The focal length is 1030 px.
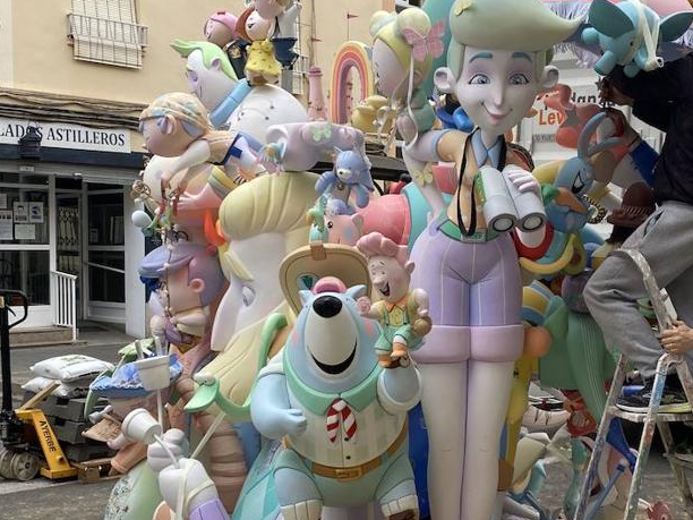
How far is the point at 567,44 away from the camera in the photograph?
4012mm

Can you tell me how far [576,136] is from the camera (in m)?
4.24

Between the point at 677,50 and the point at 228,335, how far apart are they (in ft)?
7.90

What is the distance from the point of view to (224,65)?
5.38 meters

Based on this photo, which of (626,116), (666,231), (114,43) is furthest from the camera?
(114,43)

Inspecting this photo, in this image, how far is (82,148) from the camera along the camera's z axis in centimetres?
1517

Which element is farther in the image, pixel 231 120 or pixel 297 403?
pixel 231 120

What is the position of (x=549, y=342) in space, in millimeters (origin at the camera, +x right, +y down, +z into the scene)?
(825, 336, 4104)

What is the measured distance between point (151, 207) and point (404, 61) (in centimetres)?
195

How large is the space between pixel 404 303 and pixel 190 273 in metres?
1.75

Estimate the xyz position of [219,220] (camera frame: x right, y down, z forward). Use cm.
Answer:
(-57, -18, 477)

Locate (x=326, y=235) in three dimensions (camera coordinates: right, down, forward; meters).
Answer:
(-0.08, -0.10, 4.22)

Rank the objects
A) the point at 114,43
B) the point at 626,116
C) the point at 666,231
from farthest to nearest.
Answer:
the point at 114,43 → the point at 626,116 → the point at 666,231

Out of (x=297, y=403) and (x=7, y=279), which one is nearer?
(x=297, y=403)

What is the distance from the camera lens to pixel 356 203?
426cm

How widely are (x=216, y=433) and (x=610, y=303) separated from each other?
1916 mm

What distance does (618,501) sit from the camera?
4489 millimetres

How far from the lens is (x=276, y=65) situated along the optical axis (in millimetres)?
5293

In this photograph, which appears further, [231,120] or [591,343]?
[231,120]

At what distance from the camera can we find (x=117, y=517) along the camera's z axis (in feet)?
15.4

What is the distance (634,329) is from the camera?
3.60m

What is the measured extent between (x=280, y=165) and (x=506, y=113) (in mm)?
1201

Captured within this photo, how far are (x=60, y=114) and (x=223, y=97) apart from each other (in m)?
10.2
